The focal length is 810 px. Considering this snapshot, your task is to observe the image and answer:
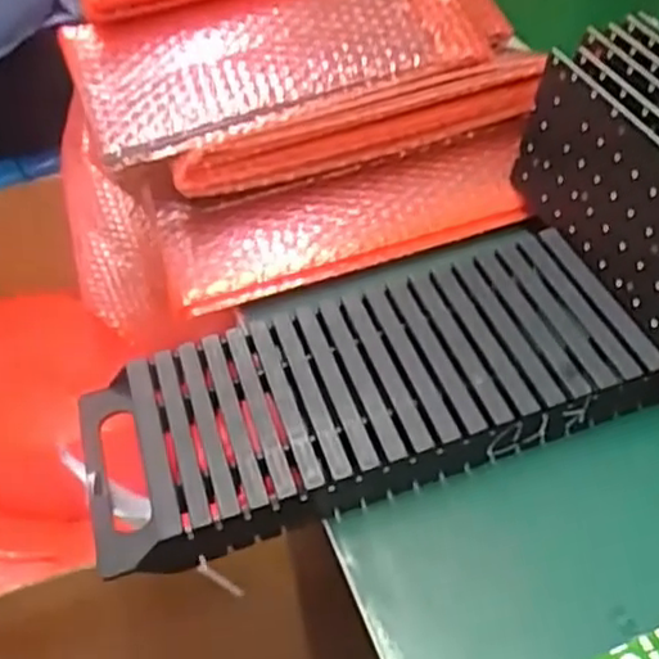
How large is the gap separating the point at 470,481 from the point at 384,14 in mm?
369

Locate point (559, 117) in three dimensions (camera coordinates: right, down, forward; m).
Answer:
(0.147, -0.133, 0.526)

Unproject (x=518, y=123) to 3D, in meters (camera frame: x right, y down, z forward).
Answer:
(0.138, -0.148, 0.604)

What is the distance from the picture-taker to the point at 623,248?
0.472 m

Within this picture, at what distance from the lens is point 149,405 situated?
1.574 feet

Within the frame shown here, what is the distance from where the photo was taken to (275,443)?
441 millimetres

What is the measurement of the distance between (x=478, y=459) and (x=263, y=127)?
0.937ft

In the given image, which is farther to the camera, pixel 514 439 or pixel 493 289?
pixel 493 289

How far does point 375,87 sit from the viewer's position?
1.967 ft

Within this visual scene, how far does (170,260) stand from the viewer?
583 millimetres

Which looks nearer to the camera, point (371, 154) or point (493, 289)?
point (493, 289)

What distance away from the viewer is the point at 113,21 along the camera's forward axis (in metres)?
0.624

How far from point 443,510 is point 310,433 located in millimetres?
85

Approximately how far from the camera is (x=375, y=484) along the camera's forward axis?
0.435m

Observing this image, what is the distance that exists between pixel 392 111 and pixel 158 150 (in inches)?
6.61

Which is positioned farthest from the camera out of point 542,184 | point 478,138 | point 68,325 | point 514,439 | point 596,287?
point 68,325

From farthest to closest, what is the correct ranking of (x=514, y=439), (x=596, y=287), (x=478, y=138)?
1. (x=478, y=138)
2. (x=596, y=287)
3. (x=514, y=439)

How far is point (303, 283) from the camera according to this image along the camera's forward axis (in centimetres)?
57.1

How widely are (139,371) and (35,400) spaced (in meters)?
0.600

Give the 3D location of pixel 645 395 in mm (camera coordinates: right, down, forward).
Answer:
(179, 37, 453)

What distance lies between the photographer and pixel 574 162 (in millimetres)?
515

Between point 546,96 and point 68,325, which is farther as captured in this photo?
point 68,325

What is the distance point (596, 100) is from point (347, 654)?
489mm
